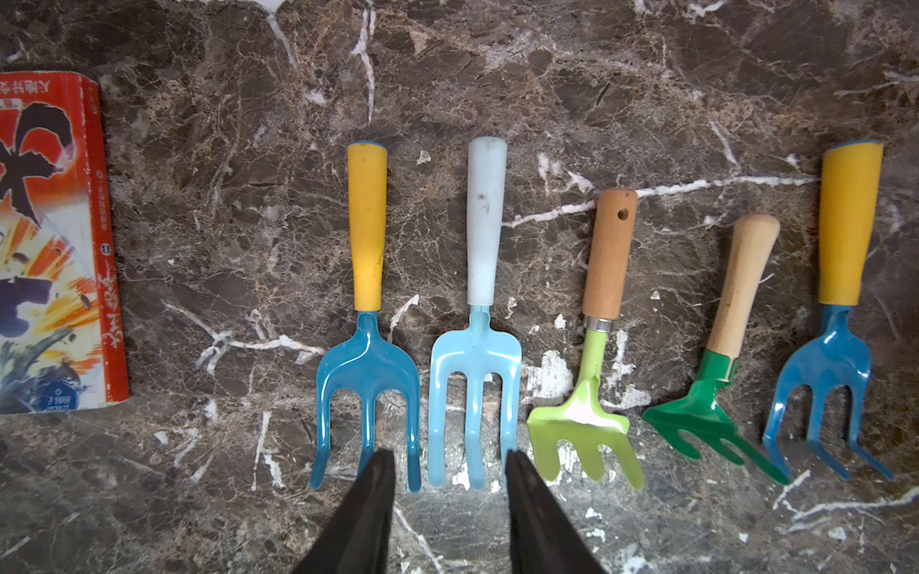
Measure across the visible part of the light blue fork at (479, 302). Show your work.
Real span ≈ 21.2 cm
Edges: (469, 477), (490, 137)
Span in pixels = √((490 - 469)² + (477 - 137)²) = 341 px
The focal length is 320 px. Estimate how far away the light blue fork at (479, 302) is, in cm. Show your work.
Distance = focal length · real span / span in pixels = 320 · 21.2 / 341 = 19.9 cm
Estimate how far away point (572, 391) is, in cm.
23.3
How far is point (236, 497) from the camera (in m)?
0.23
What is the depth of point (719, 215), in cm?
23.1
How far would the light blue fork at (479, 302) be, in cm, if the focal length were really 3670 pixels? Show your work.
Distance = focal length · real span / span in pixels = 3670 · 21.2 / 341 = 228.2 cm
